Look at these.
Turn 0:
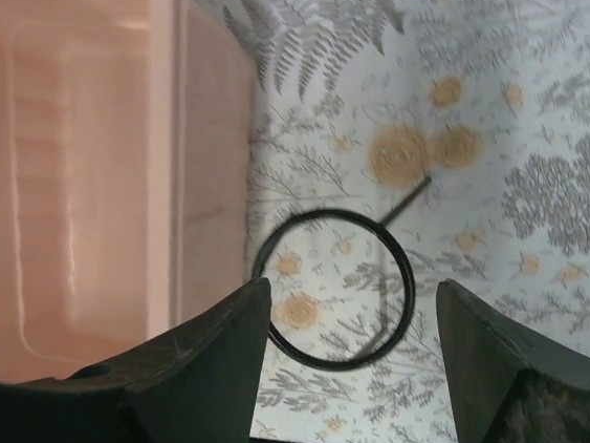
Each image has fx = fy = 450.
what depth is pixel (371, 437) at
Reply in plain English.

Pixel (371, 437) lies at roughly 355 millimetres from the camera.

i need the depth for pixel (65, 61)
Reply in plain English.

Measured from the camera, pixel (65, 61) is 391 millimetres away.

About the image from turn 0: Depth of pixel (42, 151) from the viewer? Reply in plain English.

Pixel (42, 151) appears at a camera distance of 390 millimetres.

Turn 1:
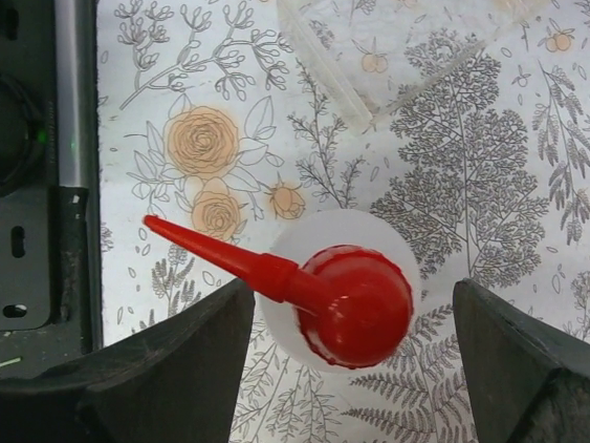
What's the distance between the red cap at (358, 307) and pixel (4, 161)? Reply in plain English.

Measured point to point, the red cap at (358, 307) and pixel (4, 161) are 197 millimetres apart.

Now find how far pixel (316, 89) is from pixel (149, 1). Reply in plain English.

The vector from pixel (149, 1) to pixel (316, 89) has a length of 102 millimetres.

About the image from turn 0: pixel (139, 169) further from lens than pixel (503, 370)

yes

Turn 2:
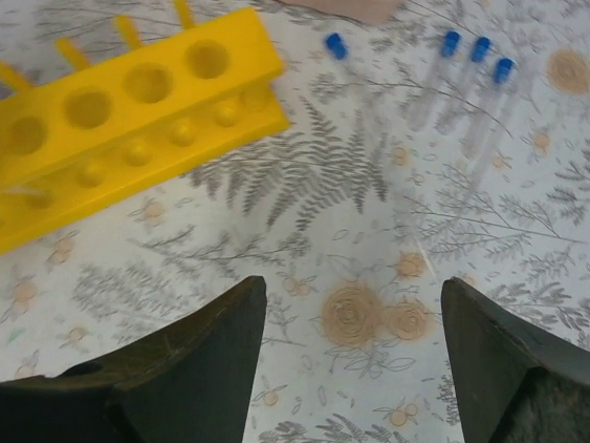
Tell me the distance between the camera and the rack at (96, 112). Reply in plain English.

The camera sees the rack at (96, 112) at a depth of 247 millimetres.

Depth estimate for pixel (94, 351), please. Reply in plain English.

The distance between the lens and pixel (94, 351) is 310 millimetres.

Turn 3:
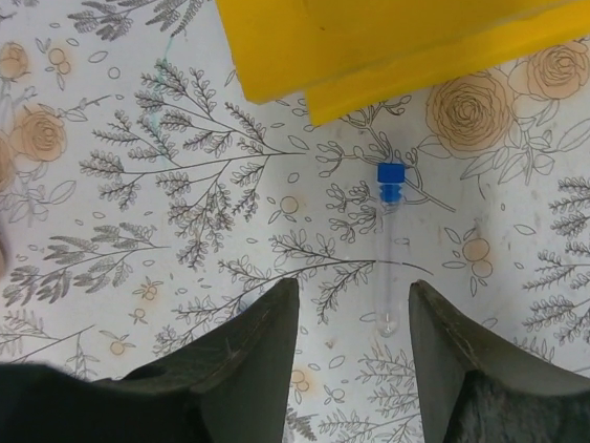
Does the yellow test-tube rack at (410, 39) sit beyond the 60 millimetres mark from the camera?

yes

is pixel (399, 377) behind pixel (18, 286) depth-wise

no

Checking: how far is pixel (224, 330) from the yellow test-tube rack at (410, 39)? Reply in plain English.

distance from pixel (224, 330) to the yellow test-tube rack at (410, 39) is roughly 88 millimetres

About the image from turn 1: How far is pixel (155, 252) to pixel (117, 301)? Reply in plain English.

In the real scene, pixel (155, 252) and pixel (117, 301) are separated by 33 millimetres, point to point.

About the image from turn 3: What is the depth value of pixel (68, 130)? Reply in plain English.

From the lens, pixel (68, 130) is about 256 millimetres away.

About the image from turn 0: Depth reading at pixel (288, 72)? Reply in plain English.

The distance between the camera and pixel (288, 72) comes out to 341 millimetres.

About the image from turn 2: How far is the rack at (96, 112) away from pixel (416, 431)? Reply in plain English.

The rack at (96, 112) and pixel (416, 431) sit about 279 millimetres from each other.

